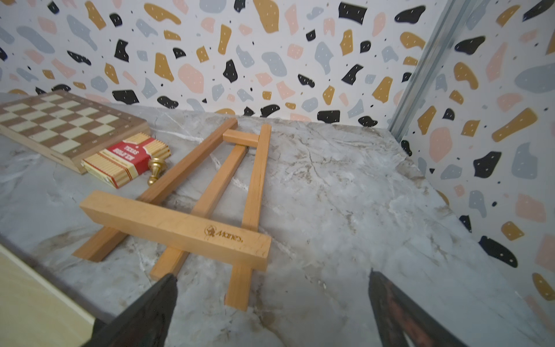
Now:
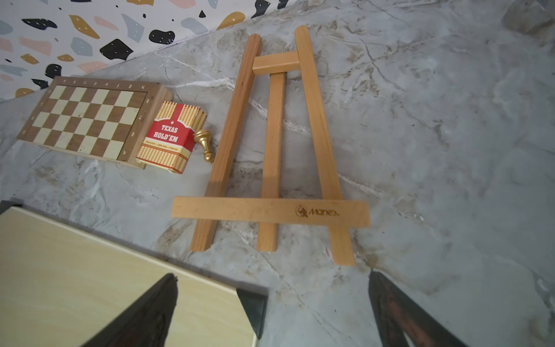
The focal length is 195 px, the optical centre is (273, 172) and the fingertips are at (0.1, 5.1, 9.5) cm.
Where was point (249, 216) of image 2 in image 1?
[158, 223]
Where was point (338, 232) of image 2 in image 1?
[240, 271]
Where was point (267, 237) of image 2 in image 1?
[167, 262]
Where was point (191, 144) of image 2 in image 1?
[143, 168]
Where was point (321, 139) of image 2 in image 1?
[254, 191]
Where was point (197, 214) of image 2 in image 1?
[106, 210]
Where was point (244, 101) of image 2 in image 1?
[205, 152]
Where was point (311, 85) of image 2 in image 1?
[261, 156]
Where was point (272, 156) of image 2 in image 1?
[209, 196]
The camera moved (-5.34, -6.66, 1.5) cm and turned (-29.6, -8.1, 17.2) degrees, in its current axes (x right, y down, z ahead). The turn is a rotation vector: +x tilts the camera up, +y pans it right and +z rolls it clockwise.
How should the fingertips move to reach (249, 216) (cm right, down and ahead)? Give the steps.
Match in image 1: (158, 223)
Lens distortion: small
Corrected for the turn = (158, 223) rotated by (29.6, 8.1, -17.2) degrees = (199, 147)
Parallax in y = 147 - 216 = -69 px
Pixels from centre = 147 - 172 = -25 px
Depth = (focal length · move down - pixels from centre · move ahead) / parallax = (195 · (-6.66) - (-25) · 1.5) / (-69) = (-1298.7 - (-37.5)) / (-69) = -1261.2 / (-69) = 18.3 cm
Right of the camera ≈ -2.2 cm
Down from the camera ≈ 3.9 cm
Offset = (right, down, depth) - fingertips = (-2.2, 3.9, 18.3) - (0.1, 5.1, 9.5) = (-2.3, -1.2, 8.8) cm
Would the fingertips close on that exact spot? no
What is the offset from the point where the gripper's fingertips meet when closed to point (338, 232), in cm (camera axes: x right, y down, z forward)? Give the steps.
Match in image 1: (240, 271)
Lens distortion: small
Corrected for the turn = (240, 271) rotated by (29.6, 8.1, -17.2) degrees = (283, 164)
Parallax in y = 164 - 232 = -68 px
Pixels from centre = 164 - 172 = -8 px
Depth = (focal length · move down - pixels from centre · move ahead) / parallax = (195 · (-6.66) - (-8) · 1.5) / (-68) = (-1298.7 - (-12)) / (-68) = -1286.7 / (-68) = 18.9 cm
Right of the camera ≈ 6.4 cm
Down from the camera ≈ 5.5 cm
Offset = (right, down, depth) - fingertips = (6.4, 5.5, 18.9) - (0.1, 5.1, 9.5) = (6.3, 0.4, 9.4) cm
Would the fingertips close on that exact spot? no
